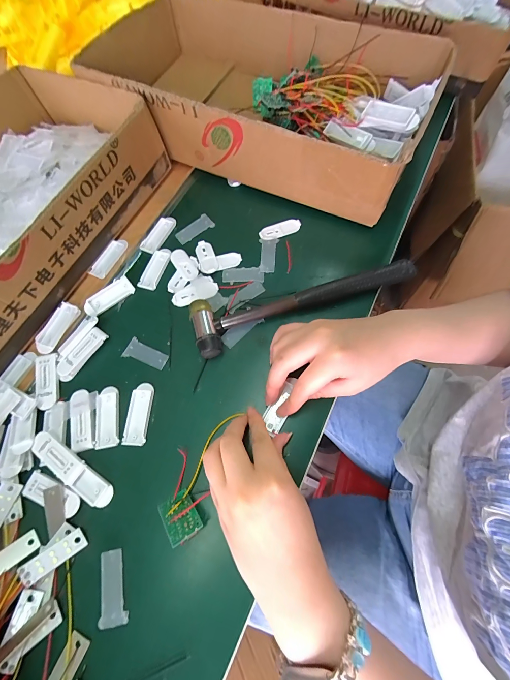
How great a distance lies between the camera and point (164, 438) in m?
0.27

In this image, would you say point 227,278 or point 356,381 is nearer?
point 356,381

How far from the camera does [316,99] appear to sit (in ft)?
1.06

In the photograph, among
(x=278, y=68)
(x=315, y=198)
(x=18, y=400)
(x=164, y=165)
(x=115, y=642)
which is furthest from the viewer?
(x=278, y=68)

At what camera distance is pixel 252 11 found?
383mm

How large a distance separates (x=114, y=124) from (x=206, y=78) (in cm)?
22.7

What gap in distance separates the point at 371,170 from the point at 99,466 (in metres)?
0.37

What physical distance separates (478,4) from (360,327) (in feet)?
1.55

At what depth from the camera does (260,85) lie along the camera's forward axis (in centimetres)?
36.3

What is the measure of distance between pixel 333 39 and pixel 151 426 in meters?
0.53

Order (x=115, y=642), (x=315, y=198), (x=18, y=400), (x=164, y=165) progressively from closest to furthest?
(x=115, y=642) < (x=18, y=400) < (x=315, y=198) < (x=164, y=165)

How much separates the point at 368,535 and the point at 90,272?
48.7 centimetres

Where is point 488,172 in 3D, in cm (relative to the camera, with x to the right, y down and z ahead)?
(51.9, -37.1, 64.3)

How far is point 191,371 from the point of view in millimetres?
294

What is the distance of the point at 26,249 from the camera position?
0.855 feet

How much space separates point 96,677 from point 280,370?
25.9 centimetres

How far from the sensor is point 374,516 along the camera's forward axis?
1.323ft

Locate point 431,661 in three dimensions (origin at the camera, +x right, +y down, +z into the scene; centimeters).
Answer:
(19.3, 35.3, 31.8)

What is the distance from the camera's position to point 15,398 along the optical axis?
27.7 centimetres

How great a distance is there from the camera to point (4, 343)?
28.4 cm

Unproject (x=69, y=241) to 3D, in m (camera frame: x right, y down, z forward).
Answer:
(-0.192, -0.102, 0.300)

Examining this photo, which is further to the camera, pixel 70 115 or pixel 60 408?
pixel 70 115

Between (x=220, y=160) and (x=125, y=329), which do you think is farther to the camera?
(x=220, y=160)
